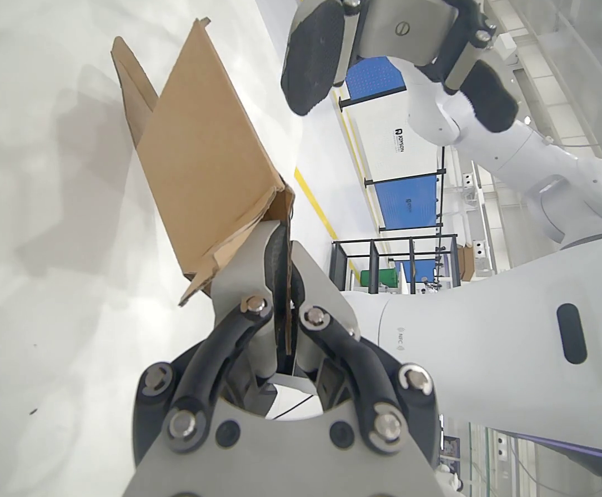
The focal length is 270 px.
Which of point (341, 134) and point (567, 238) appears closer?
point (567, 238)

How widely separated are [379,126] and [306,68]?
3593 millimetres

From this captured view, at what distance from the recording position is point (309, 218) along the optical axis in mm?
2176

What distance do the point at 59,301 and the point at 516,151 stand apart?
0.601 metres

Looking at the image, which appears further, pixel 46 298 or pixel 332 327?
pixel 46 298

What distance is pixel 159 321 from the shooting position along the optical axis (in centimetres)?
25.2

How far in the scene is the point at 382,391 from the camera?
0.066m

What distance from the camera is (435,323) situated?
445 millimetres

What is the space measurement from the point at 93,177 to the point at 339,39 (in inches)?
8.09

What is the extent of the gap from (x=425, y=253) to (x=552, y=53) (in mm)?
3915

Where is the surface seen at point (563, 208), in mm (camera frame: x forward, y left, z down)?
(422, -424, -65)

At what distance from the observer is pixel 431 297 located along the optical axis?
495 mm

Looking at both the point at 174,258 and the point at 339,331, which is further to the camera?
the point at 174,258

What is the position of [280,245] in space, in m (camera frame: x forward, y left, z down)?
(0.117, 0.009, -0.001)

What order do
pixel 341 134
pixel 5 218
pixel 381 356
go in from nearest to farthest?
pixel 381 356, pixel 5 218, pixel 341 134

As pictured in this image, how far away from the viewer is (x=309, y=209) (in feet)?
7.163

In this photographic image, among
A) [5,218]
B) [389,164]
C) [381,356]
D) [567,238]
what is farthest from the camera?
[389,164]

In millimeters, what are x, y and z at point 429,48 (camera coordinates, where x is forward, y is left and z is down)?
(167, -82, -128)

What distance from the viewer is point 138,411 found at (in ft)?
0.205

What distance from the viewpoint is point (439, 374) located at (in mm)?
413

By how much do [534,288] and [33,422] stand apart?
1.749 feet

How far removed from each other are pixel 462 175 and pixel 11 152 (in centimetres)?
544.7

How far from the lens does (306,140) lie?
7.281 ft
